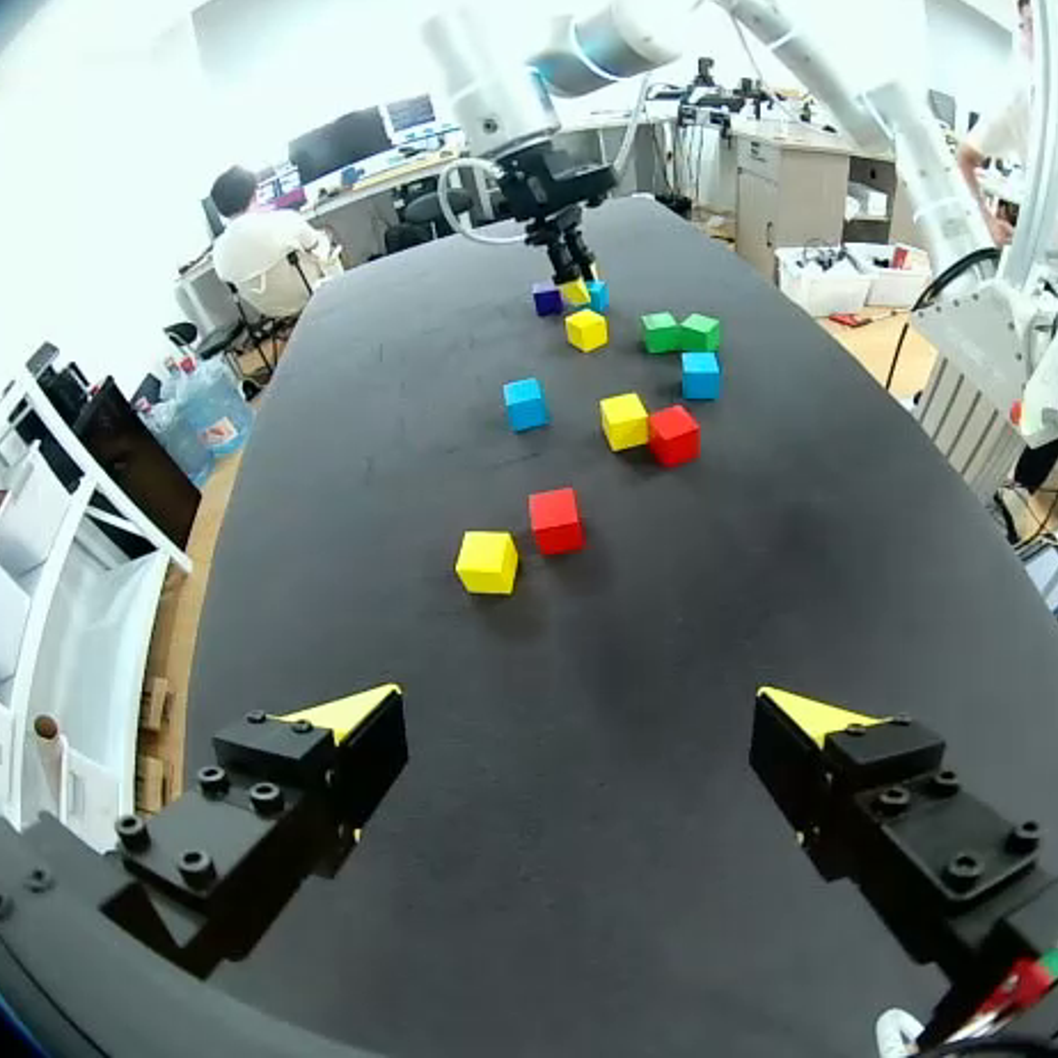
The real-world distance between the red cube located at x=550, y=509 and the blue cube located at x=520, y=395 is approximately 0.13 metres.
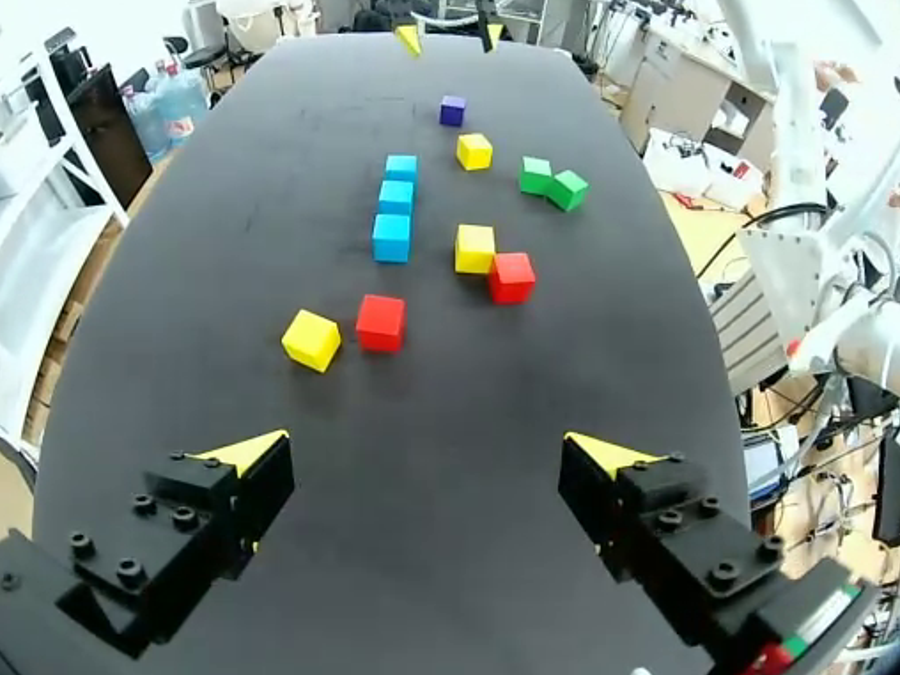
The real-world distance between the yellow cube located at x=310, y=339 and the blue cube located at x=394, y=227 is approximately 0.12 metres.
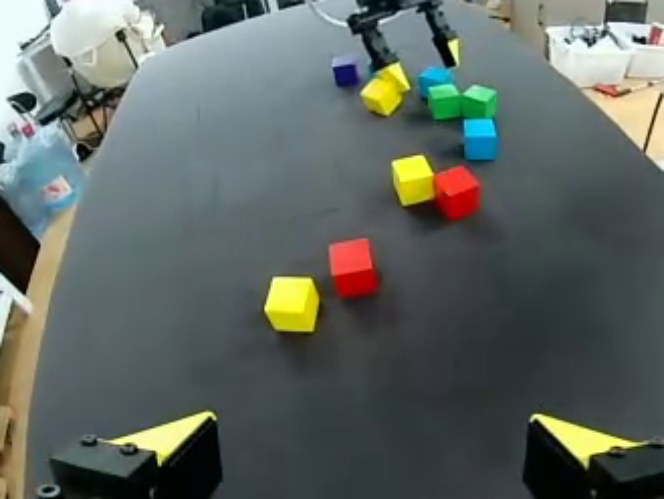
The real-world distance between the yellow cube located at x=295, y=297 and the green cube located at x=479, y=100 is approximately 0.29 metres.
